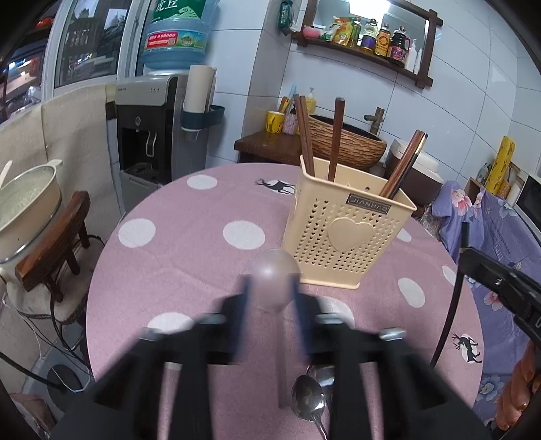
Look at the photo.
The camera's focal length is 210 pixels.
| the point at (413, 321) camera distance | 0.25 meters. |
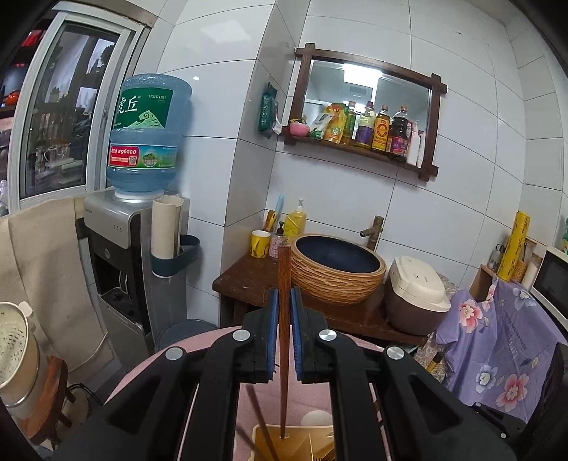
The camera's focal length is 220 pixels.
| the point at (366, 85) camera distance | 0.80 meters. |
